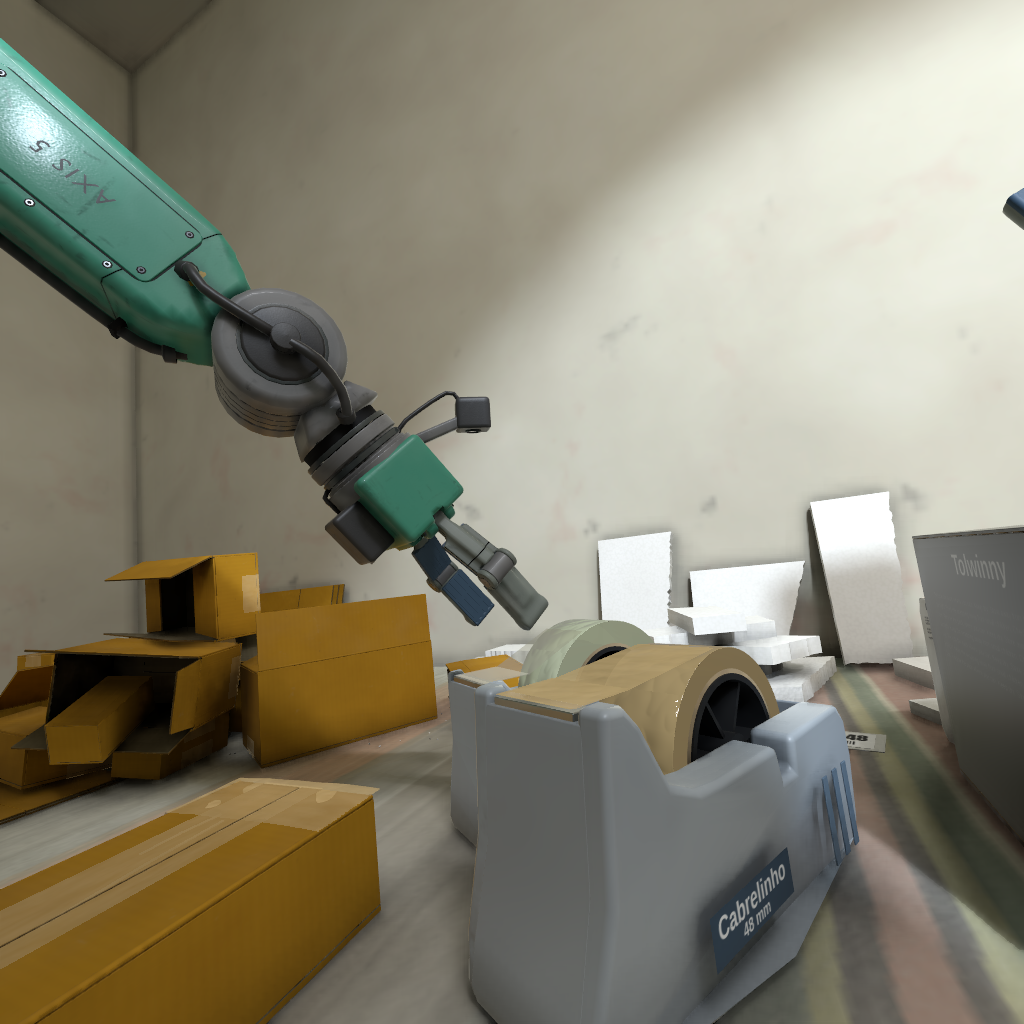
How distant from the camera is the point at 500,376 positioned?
104.7cm

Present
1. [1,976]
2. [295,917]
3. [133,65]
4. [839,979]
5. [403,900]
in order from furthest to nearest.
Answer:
1. [133,65]
2. [403,900]
3. [295,917]
4. [839,979]
5. [1,976]

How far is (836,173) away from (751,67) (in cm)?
26.1

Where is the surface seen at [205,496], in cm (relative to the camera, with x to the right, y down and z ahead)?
(-89.1, -4.5, 145.4)

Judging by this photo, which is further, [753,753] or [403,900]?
[403,900]

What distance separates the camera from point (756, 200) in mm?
850

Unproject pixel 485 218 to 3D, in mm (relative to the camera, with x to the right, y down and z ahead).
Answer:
(-58, -640, 1090)

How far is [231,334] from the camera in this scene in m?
0.27

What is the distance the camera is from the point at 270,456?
134.2 centimetres

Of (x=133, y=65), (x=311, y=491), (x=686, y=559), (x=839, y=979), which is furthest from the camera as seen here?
(x=133, y=65)

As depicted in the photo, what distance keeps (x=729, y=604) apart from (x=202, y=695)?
724 millimetres

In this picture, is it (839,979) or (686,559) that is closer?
(839,979)

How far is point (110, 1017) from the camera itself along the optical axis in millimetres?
162

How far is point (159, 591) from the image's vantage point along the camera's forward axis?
69.6 cm

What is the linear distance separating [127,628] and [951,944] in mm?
1906

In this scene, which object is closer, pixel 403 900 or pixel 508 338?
pixel 403 900

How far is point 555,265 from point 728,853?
102.8 cm

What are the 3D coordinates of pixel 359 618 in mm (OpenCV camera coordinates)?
(-186, 130, 612)

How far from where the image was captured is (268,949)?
8.36 inches

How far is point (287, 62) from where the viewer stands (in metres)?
1.42

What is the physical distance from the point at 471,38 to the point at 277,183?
2.116 ft

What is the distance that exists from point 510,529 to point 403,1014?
2.711 ft

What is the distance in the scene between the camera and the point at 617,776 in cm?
17.3
